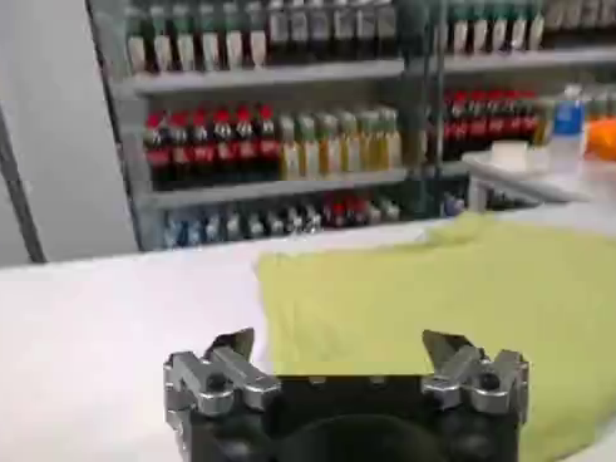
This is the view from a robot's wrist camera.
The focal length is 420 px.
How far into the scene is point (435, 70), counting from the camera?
About 1.29 m.
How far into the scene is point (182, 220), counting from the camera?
About 1.58 m.
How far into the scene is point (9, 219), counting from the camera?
About 1.87 m.
